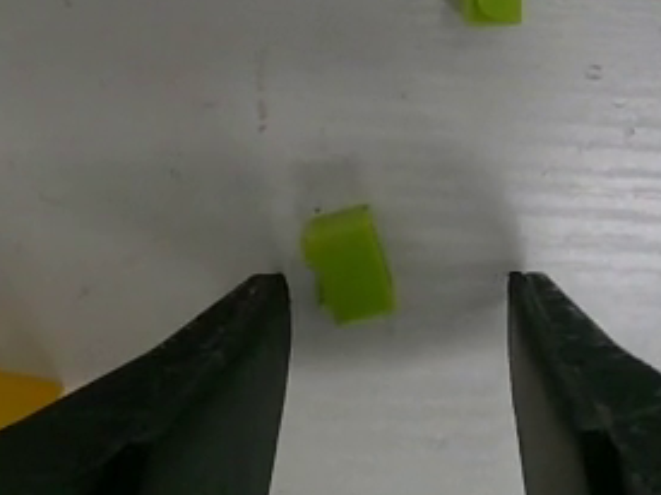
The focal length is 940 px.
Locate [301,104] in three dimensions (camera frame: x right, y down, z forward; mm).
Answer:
(-4, -21, 140)

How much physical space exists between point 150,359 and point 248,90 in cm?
4.7

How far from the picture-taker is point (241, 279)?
153 mm

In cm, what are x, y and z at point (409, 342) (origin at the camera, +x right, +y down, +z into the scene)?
(1.3, 1.6, 15.8)

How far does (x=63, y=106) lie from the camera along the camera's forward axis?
0.140 metres

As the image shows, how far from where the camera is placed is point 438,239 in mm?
149

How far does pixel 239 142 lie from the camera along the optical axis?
5.62 inches

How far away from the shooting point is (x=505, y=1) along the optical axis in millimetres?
124

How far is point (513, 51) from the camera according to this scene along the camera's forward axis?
13.6cm

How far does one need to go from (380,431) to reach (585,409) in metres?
0.080

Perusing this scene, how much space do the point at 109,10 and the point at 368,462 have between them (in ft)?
0.287

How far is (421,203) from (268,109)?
0.091 feet

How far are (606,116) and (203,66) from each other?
61mm

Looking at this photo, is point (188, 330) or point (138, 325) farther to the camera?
point (138, 325)

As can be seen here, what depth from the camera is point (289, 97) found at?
0.458 ft

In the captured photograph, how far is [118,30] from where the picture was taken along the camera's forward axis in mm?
136

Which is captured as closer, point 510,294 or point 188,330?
point 188,330

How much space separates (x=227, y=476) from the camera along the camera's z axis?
4.18 inches

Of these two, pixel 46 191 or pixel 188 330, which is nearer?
pixel 188 330

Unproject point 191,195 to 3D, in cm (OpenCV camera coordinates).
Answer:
(-2.1, -0.8, 14.6)
